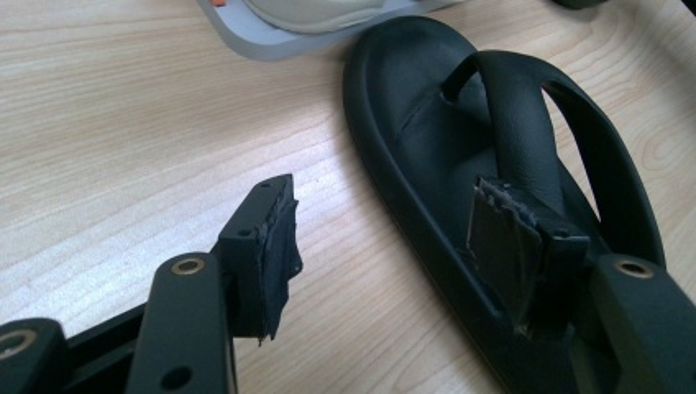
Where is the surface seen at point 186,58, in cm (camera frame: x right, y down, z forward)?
(-8.2, -7.0, 17.8)

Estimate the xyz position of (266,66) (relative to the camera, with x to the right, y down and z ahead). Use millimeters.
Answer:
(-44, -71, 192)

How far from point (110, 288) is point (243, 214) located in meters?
0.089

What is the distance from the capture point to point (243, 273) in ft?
0.240

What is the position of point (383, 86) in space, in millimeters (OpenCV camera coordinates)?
(19, -59, 190)

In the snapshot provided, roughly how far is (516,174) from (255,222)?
0.119 m

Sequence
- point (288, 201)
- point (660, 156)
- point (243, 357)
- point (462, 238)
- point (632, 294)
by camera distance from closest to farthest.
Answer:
point (632, 294), point (288, 201), point (243, 357), point (462, 238), point (660, 156)

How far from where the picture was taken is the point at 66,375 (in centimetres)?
5.5

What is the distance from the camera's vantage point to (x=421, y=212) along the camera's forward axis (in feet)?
0.537

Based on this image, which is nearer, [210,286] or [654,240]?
[210,286]

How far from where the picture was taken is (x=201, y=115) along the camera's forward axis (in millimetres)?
170

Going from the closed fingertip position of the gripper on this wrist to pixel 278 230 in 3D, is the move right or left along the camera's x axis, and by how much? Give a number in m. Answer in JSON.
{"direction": "left", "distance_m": 0.027}

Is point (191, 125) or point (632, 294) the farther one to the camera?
point (191, 125)

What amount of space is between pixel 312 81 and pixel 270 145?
0.049 m

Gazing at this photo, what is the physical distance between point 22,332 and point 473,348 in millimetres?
170

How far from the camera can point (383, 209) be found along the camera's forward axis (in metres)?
0.184

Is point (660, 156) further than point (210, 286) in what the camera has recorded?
Yes

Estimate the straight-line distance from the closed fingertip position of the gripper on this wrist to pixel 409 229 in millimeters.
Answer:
62

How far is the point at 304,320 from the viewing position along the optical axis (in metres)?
0.151

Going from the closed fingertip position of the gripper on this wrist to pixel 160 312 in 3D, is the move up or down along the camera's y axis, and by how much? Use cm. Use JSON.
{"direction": "down", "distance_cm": 1.7}

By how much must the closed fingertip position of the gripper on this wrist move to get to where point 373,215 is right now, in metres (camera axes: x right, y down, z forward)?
(0.003, 0.008, 0.069)

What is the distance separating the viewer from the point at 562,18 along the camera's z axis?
313mm

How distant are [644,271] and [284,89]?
0.169m

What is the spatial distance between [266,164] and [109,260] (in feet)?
0.246

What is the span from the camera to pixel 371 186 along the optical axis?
0.187 m

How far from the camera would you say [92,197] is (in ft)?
0.466

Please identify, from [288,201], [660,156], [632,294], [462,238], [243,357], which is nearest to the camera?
[632,294]
